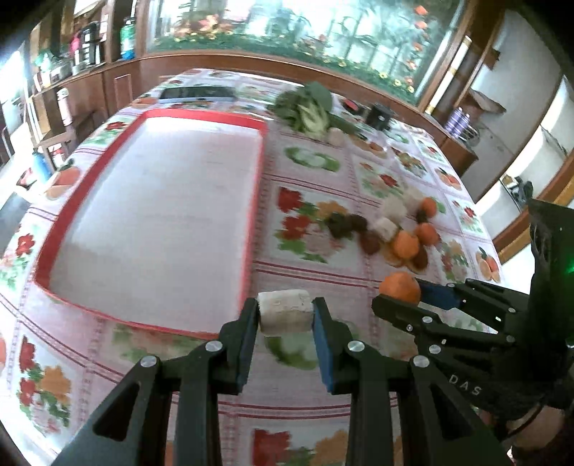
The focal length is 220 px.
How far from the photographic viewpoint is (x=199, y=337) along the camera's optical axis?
13.3 cm

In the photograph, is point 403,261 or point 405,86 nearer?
point 403,261

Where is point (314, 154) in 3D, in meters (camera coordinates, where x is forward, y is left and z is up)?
(0.310, -0.046, 0.140)

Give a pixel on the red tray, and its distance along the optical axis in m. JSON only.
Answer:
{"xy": [150, 214], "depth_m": 0.191}

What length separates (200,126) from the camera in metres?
0.283

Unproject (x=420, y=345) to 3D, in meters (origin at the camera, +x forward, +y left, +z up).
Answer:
(0.099, -0.078, -0.056)

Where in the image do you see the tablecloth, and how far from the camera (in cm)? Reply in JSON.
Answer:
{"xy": [323, 265], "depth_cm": 21.1}

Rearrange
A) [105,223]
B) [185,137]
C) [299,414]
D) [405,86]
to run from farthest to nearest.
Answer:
[405,86]
[185,137]
[105,223]
[299,414]

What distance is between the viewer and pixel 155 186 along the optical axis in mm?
210

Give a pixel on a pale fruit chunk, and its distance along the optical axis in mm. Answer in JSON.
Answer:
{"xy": [285, 310], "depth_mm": 107}

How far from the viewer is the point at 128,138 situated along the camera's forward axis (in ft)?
0.751

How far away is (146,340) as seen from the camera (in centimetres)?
13.5

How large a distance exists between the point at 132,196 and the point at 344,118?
47.0 centimetres

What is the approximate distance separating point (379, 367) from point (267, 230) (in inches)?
6.73

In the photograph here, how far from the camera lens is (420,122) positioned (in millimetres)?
1062

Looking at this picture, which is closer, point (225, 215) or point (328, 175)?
point (225, 215)

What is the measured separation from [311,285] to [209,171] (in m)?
0.174

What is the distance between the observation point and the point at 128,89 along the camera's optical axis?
82.4cm

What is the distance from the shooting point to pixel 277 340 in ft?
0.534

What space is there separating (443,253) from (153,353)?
380 millimetres
